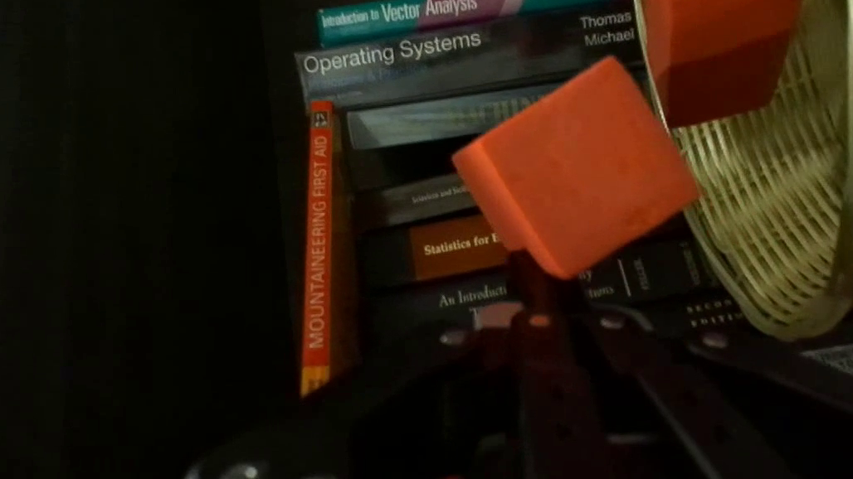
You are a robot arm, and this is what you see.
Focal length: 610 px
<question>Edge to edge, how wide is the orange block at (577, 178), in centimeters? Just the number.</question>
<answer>4.8</answer>
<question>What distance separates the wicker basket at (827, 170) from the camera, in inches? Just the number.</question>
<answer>10.1</answer>
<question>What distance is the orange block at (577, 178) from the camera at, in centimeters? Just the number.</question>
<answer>14.4</answer>
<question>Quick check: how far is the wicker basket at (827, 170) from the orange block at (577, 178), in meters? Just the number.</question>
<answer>0.174</answer>
